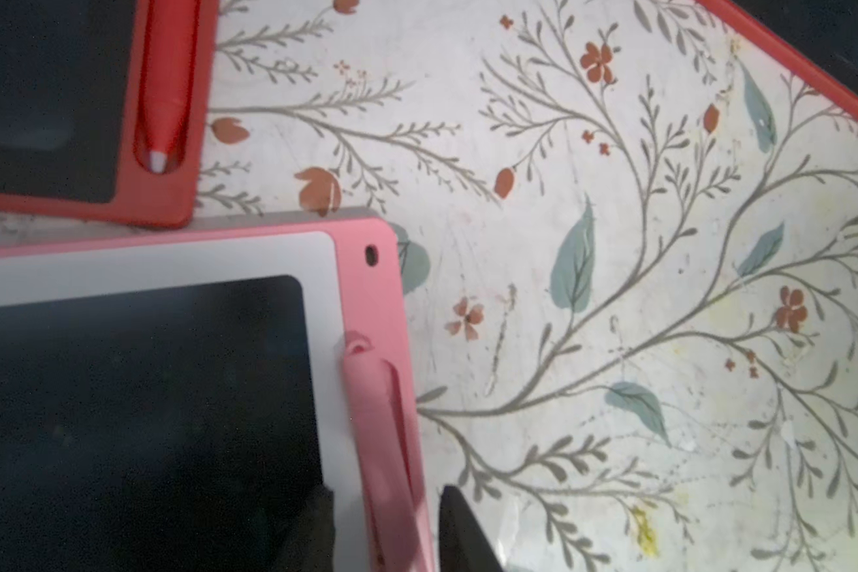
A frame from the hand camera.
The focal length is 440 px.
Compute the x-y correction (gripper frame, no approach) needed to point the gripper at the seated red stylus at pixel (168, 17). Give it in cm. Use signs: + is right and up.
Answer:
-4.7, 8.9
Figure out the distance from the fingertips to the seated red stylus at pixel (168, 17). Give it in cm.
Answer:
11.1
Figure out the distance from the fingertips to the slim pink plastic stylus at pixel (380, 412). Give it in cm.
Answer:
1.9
